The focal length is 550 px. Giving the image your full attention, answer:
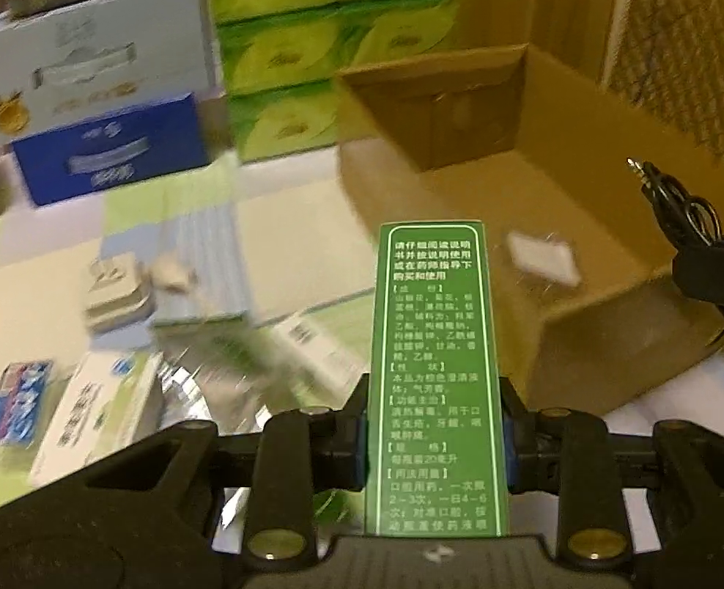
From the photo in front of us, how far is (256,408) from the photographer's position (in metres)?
0.310

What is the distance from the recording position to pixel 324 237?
1.626 feet

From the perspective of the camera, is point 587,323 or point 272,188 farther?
point 272,188

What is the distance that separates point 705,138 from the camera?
699mm

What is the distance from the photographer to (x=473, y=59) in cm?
48.9

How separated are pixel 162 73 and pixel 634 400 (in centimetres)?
52.8

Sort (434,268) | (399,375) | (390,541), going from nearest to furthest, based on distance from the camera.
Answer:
(390,541)
(399,375)
(434,268)

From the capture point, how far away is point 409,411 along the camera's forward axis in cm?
12.1

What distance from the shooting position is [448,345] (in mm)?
131

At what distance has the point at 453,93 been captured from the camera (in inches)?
19.99

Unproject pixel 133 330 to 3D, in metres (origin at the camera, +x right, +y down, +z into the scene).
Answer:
(-0.188, 0.031, 0.422)

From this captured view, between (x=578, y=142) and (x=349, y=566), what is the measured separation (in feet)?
1.627

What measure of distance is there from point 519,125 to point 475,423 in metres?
0.515

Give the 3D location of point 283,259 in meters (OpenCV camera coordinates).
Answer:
(-0.070, -0.030, 0.478)

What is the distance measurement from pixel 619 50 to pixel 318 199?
65.3 centimetres

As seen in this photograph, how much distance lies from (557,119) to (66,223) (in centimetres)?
52.9

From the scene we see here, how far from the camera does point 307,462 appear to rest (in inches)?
3.44

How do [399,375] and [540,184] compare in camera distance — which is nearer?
[399,375]

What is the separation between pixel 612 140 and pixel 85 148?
21.20 inches

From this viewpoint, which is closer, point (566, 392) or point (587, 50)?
point (566, 392)

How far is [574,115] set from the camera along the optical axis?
46.8 cm

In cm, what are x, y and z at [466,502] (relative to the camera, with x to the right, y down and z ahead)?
(2.0, 4.3, 10.5)

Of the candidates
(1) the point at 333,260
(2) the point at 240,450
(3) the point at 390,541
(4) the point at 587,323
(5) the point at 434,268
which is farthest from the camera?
(1) the point at 333,260
